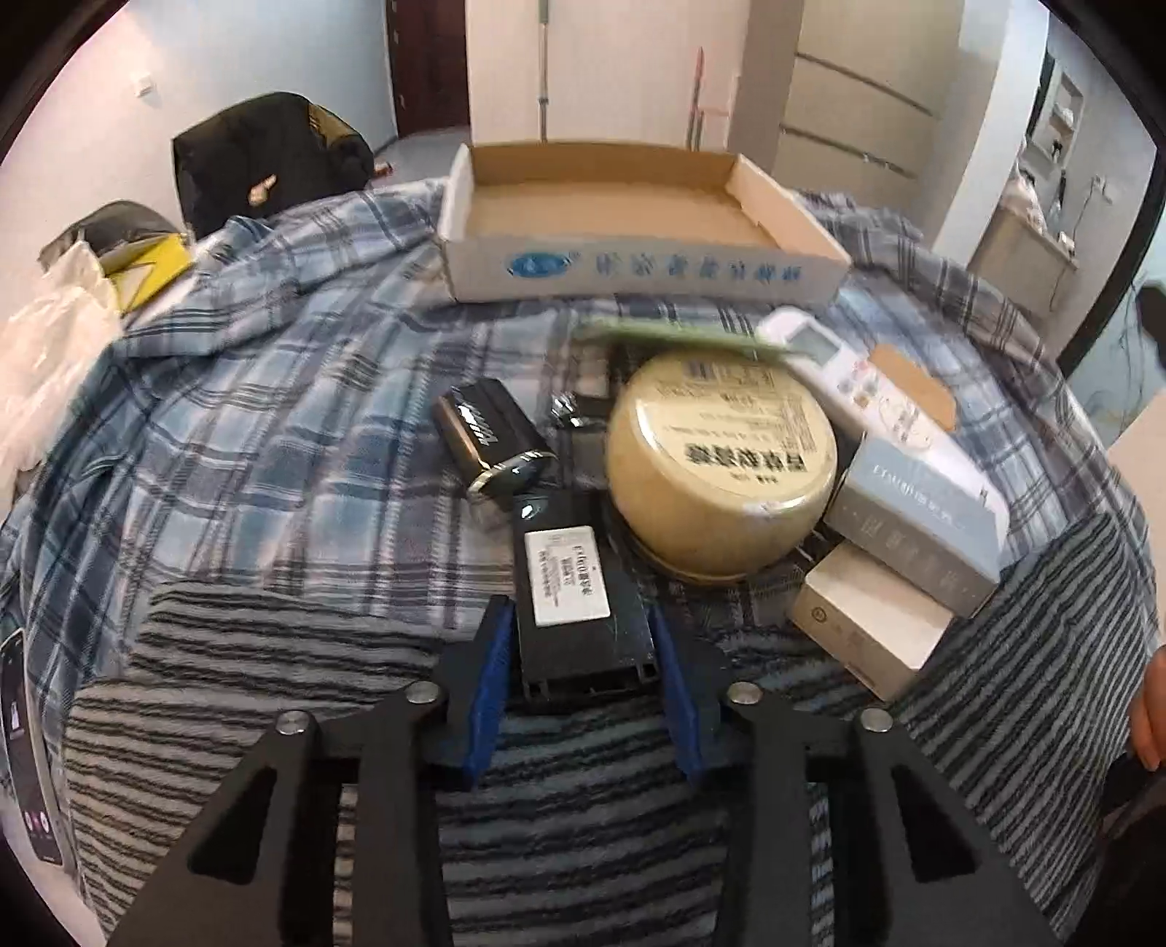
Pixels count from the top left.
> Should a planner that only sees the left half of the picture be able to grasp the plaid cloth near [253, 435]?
yes
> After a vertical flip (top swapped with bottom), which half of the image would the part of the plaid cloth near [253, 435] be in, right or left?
left
